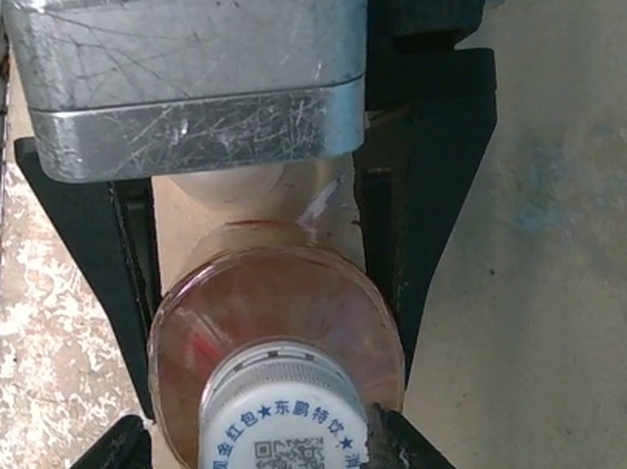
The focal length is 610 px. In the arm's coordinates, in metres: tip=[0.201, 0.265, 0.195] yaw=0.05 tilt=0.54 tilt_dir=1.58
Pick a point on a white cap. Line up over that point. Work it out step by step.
White cap: pixel (283, 425)
Spot straight below the gripper: (259, 436)
Offset right in the image ≈ 0.004 m
Offset up in the image ≈ 0.002 m
Image right, in the arm's axes = (cos(yaw), sin(yaw)) = (cos(0.05), sin(0.05)) = (0.999, 0.050)
Image up, in the arm's axes = (-sin(yaw), cos(yaw)) = (-0.050, 0.999)
Move = offset right × image right + offset up × image up = 0.004 × (0.999, 0.050) + 0.002 × (-0.050, 0.999) = (0.004, 0.002) m
Goal = tip + move = (0.201, 0.265) + (0.004, 0.002) = (0.205, 0.267) m
Length of the move = √(0.004² + 0.002²) = 0.004 m
Lined up already (within 0.02 m)? 0.004 < 0.02, so yes
